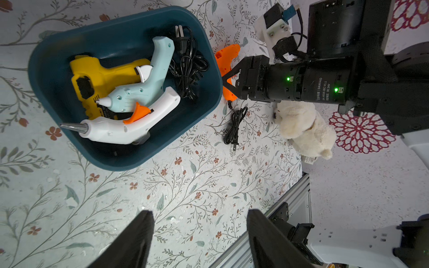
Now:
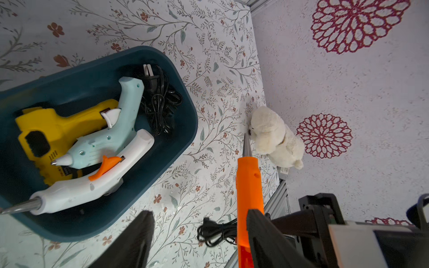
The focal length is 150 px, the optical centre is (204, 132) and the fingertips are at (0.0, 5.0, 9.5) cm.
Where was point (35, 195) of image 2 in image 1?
[83, 121]
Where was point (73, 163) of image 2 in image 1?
[112, 105]
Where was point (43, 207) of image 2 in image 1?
[88, 132]
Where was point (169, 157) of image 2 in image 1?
[191, 121]
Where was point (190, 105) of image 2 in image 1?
[216, 74]
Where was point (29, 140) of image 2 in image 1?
[79, 83]
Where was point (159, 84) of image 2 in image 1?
[188, 47]
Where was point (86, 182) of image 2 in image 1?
[121, 123]
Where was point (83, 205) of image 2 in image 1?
[117, 146]
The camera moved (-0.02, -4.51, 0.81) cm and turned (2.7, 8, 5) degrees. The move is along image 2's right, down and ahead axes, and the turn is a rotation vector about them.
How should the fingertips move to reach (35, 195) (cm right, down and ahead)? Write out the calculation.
In image 1: (83, 121)
Lens distortion: small, but non-square pixels can throw off triangulation
Depth ≈ 13.9 cm
Right of the camera ≈ -15.7 cm
Down from the camera ≈ 5.5 cm
From the fingertips = (right, down, depth) - fingertips = (-15.7, 5.5, 13.9) - (0.0, 5.0, 9.5) = (-15.7, 0.5, 4.4) cm
Between the fingers? no
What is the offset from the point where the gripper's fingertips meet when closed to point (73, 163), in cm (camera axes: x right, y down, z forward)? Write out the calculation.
In image 1: (112, 105)
Lens distortion: small, but non-square pixels can throw off triangulation
Depth ≈ 17.1 cm
Right of the camera ≈ -14.8 cm
Down from the camera ≈ 3.3 cm
From the fingertips = (right, down, depth) - fingertips = (-14.8, 3.3, 17.1) - (0.0, 5.0, 9.5) = (-14.8, -1.7, 7.6) cm
Between the fingers? no
